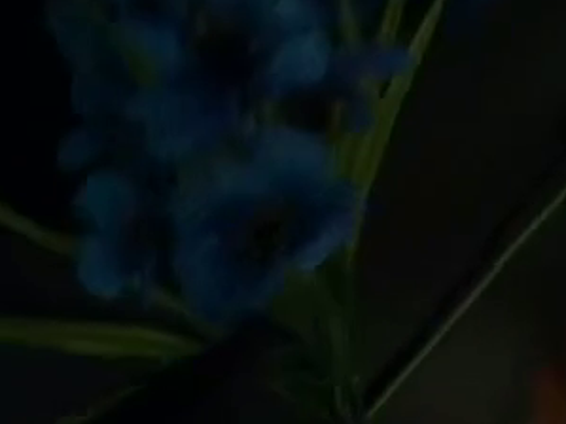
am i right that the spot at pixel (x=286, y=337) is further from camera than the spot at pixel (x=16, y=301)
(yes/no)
Yes
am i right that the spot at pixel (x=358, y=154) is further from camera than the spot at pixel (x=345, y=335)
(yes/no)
No
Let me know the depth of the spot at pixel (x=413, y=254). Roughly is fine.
Looking through the camera, the spot at pixel (x=413, y=254) is about 0.23 m away.
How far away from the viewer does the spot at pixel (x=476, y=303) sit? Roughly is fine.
The camera is separated from the spot at pixel (x=476, y=303) by 0.26 m.
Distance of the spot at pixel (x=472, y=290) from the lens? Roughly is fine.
The camera sees the spot at pixel (x=472, y=290) at a depth of 0.26 m.
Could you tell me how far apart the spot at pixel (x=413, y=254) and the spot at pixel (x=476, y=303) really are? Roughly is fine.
From the spot at pixel (x=413, y=254) to the spot at pixel (x=476, y=303) it is 0.05 m.
